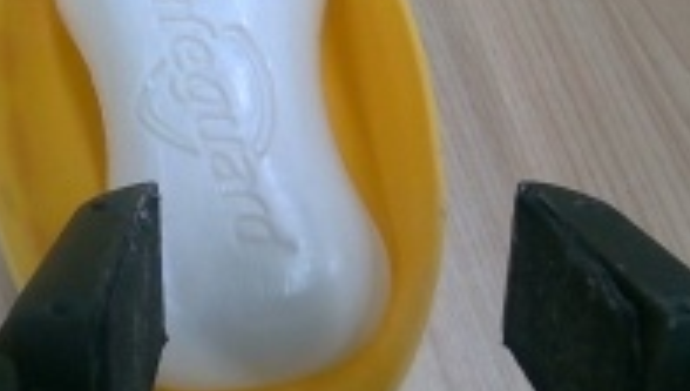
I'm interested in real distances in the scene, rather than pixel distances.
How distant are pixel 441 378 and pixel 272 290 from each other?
0.209 ft

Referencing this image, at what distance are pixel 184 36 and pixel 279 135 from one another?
2.5cm

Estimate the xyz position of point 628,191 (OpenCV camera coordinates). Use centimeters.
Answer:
(6.8, -0.1, 19.2)

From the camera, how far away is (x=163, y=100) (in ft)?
0.436

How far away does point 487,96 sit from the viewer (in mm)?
191

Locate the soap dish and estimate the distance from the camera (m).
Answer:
(8, 114), 0.148 m

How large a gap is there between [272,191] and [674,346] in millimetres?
74

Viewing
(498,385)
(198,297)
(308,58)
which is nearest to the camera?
(198,297)

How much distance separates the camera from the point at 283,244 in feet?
0.426

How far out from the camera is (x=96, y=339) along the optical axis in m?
0.068

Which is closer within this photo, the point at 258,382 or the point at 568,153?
the point at 258,382

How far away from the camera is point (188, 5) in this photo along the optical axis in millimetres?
135

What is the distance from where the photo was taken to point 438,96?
0.190 meters

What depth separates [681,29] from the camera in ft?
0.664

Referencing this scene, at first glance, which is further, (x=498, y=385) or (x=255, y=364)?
(x=498, y=385)

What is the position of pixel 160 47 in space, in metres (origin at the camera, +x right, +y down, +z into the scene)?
(-0.033, -0.026, 0.134)

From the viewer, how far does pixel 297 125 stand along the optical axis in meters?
0.136
